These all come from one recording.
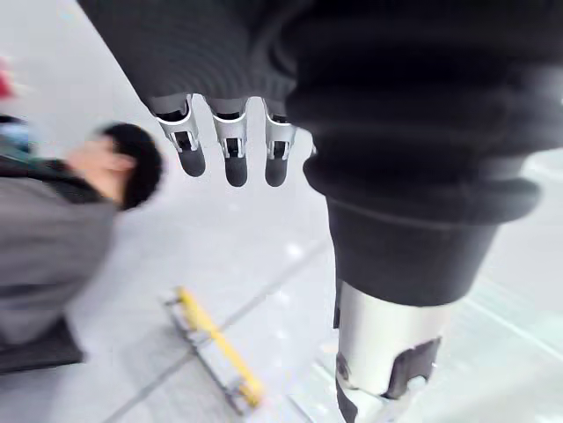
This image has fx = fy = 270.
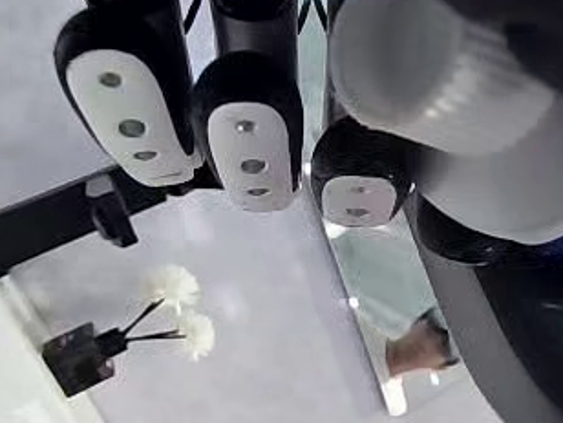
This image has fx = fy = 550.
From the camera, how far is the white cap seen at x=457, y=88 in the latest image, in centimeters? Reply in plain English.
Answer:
Roughly 7.1cm.
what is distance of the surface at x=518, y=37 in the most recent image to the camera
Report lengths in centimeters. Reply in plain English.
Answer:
It's 5.8cm away.
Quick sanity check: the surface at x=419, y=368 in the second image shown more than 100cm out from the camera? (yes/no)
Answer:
no
